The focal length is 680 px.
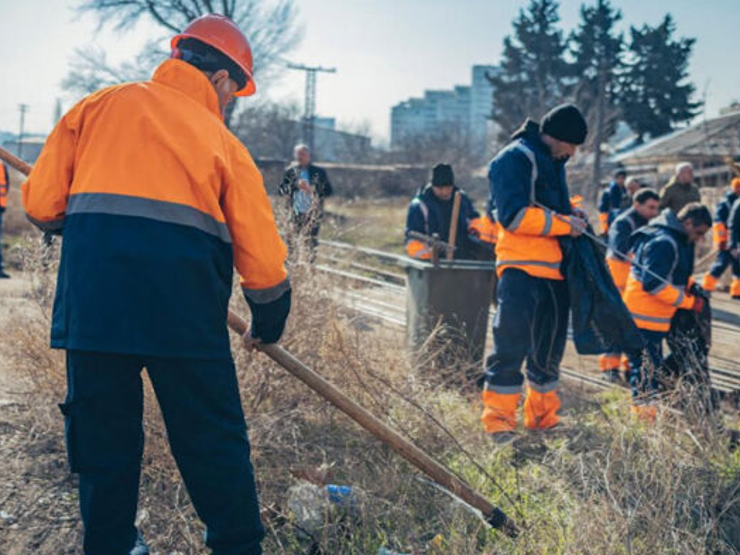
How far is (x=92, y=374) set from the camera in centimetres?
200

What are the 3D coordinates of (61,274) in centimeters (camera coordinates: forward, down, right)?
(206, -1, -95)

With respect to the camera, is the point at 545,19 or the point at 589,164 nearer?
the point at 589,164

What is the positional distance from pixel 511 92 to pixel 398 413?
3808 centimetres

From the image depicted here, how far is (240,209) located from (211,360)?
1.55ft

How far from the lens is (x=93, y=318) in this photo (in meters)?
1.95

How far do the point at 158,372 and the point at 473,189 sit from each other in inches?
1310

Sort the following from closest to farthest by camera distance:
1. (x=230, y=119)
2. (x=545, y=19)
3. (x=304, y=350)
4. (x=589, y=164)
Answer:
(x=304, y=350) → (x=230, y=119) → (x=589, y=164) → (x=545, y=19)

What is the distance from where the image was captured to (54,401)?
3.57 meters

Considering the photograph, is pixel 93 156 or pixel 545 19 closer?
pixel 93 156

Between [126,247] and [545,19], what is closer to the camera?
[126,247]

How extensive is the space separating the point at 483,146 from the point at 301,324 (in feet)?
152

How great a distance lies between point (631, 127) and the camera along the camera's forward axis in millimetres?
39655

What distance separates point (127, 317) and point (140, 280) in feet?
0.37

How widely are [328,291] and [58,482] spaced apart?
172cm

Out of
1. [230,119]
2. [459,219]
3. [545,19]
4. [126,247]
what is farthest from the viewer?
[545,19]

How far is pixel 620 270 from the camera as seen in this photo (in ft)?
20.7

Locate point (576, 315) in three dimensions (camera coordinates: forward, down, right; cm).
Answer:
(396, 22, 119)

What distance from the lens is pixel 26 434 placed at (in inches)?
142

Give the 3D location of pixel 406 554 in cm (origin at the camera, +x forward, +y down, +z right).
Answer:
(265, 106, 14)

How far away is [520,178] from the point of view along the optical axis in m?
3.94

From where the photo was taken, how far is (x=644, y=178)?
892 inches

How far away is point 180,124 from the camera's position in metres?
2.01
